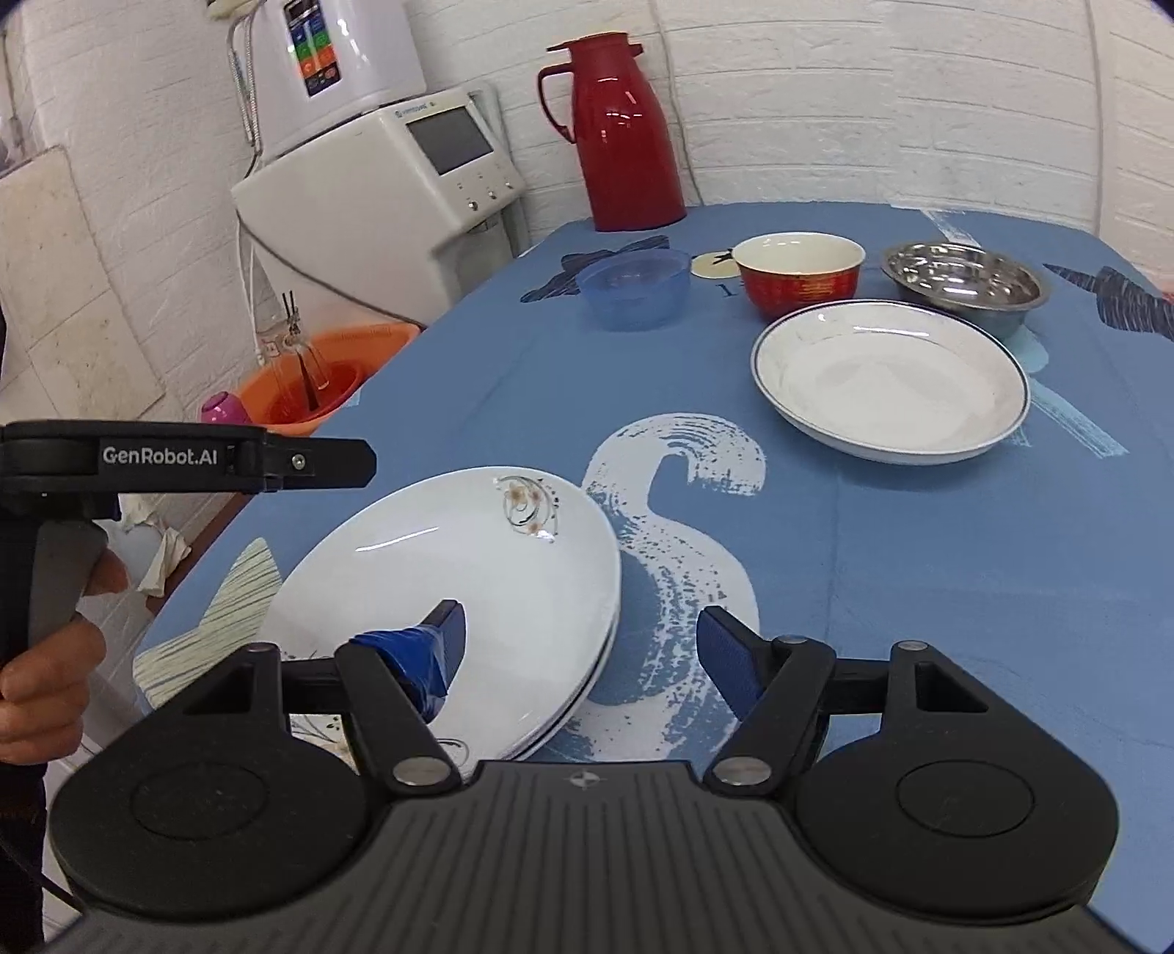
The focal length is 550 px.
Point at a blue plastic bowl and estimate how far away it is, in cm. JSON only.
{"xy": [625, 296], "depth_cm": 42.6}
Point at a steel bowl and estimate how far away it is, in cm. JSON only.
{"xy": [980, 286], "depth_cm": 35.2}
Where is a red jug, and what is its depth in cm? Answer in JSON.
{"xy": [621, 133], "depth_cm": 64.2}
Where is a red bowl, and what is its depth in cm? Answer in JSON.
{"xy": [792, 256], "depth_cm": 42.8}
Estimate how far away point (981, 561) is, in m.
0.207
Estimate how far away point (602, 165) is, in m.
0.678
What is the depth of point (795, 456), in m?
0.294
